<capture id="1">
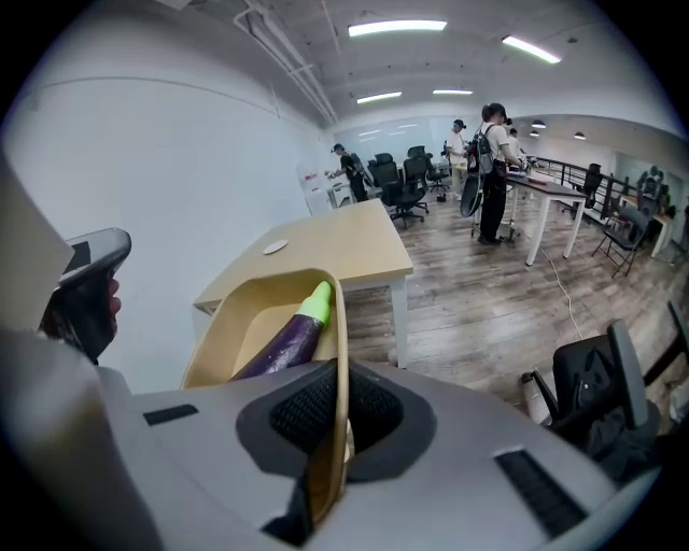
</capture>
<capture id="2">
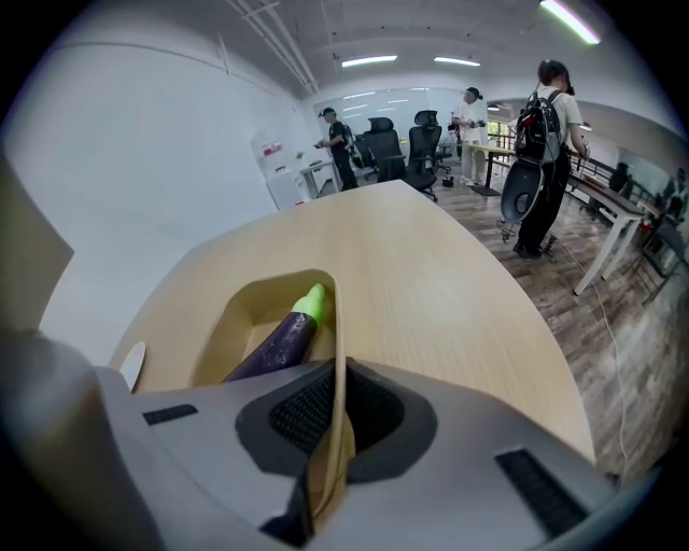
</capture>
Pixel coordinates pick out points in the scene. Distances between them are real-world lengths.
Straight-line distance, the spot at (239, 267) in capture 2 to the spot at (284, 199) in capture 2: 1.49 m.
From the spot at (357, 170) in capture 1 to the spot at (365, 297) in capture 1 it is 2.71 m.
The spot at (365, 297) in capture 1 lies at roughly 1.39 m from the camera.
